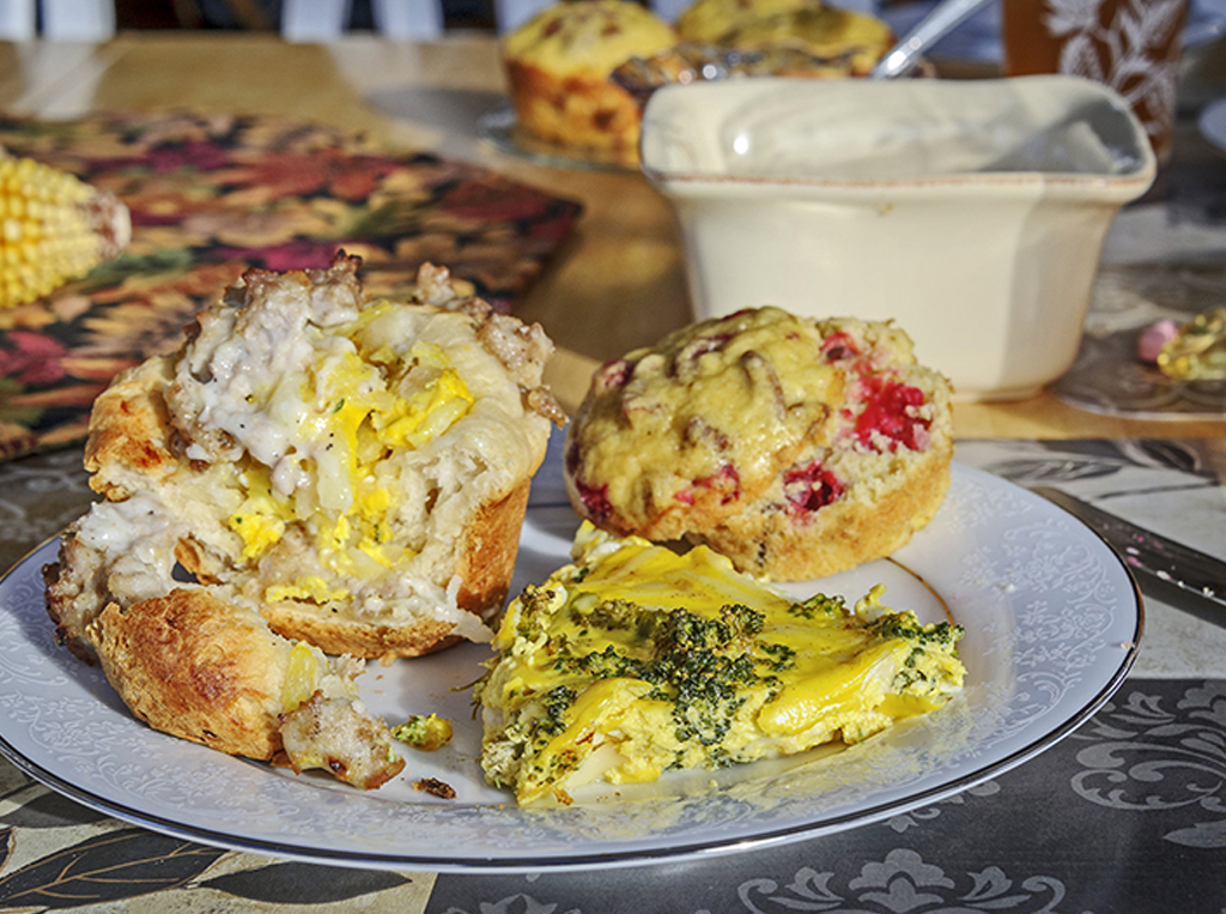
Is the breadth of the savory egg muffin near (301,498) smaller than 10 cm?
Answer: yep
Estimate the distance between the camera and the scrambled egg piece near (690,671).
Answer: That's 34.0 cm.
